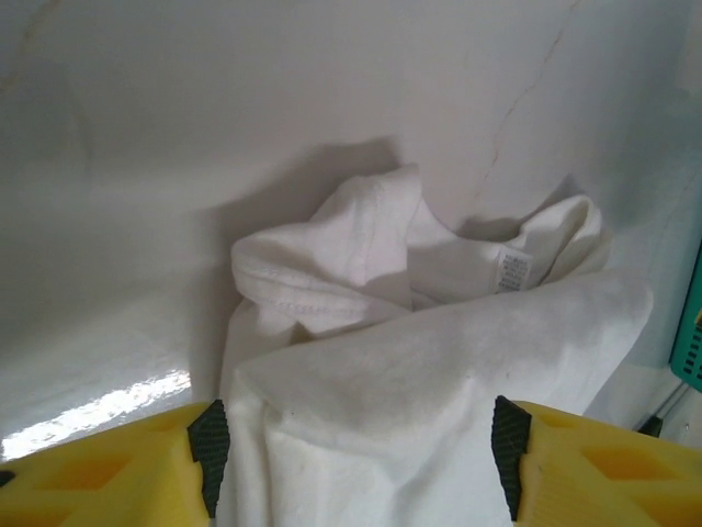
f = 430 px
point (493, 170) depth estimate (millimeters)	189
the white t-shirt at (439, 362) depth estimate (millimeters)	136
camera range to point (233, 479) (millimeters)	130
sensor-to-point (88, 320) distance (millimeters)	104
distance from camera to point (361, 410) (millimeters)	116
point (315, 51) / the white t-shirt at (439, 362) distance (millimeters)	100
